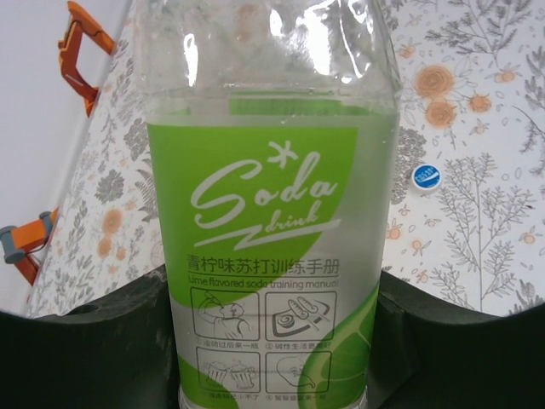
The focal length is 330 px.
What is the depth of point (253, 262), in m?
0.072
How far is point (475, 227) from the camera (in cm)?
32.5
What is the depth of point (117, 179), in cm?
53.8
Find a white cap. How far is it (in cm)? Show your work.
Location: (427, 178)
Opposite edges: (420, 165), (433, 192)
Size in pixels = sqrt((433 - 420)**2 + (192 - 165)**2) = 30 px
Physical size ~ 3.1 cm
Depth = focal length * physical size / size in pixels = 330 * 3.1 / 30 = 34.1 cm
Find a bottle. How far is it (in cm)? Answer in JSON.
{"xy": [271, 95], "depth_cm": 6.5}
